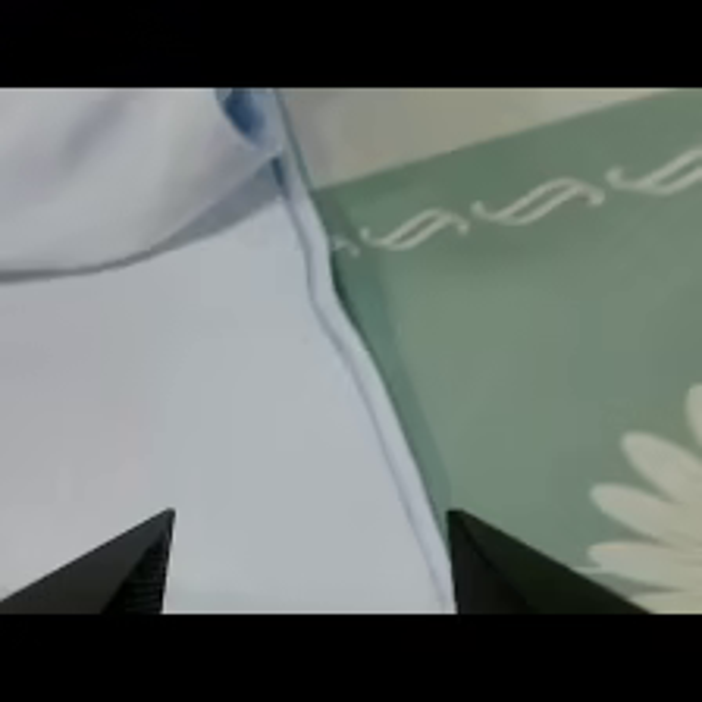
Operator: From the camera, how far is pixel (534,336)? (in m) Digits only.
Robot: 0.214
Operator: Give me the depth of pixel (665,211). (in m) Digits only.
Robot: 0.184
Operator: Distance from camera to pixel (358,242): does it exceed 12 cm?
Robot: yep
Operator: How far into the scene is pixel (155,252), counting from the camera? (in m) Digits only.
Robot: 0.270
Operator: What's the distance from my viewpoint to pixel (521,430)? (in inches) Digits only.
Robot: 9.0
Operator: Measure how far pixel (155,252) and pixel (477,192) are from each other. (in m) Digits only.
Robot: 0.124
